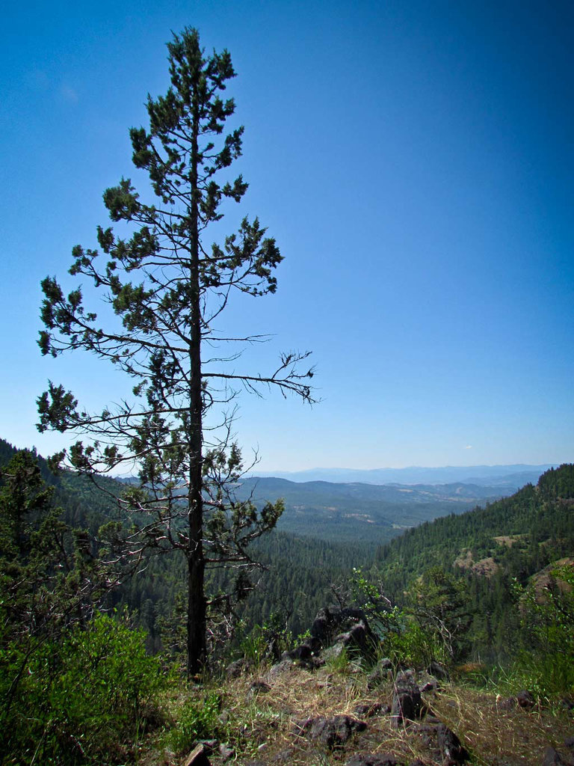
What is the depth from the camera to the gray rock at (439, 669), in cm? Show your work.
Edges: (427, 666), (449, 680)
True size parallel to the image plane ≈ 29.6 cm
Size in the image = sqrt((449 - 427)^2 + (680 - 666)^2) = 26 px
Focal length ≈ 330 px
Distance from the camera = focal length * true size / size in the image = 330 * 29.6 / 26 = 375.7 cm
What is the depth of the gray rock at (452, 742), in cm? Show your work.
Edges: (442, 723), (453, 765)
True size parallel to the image plane ≈ 30.6 cm
Size in the image = sqrt((453 - 442)^2 + (765 - 723)^2) = 43 px
Distance from the camera = focal length * true size / size in the image = 330 * 30.6 / 43 = 234.8 cm
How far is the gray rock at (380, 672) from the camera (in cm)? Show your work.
Edges: (367, 684), (393, 665)
True size parallel to the image plane ≈ 35.4 cm
Size in the image = sqrt((393 - 367)^2 + (684 - 665)^2) = 32 px
Distance from the camera = focal length * true size / size in the image = 330 * 35.4 / 32 = 365.1 cm
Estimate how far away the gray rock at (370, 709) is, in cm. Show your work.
Edges: (354, 711), (390, 709)
True size parallel to the image plane ≈ 33.4 cm
Size in the image = sqrt((390 - 354)^2 + (711 - 709)^2) = 36 px
Distance from the camera = focal length * true size / size in the image = 330 * 33.4 / 36 = 306.2 cm
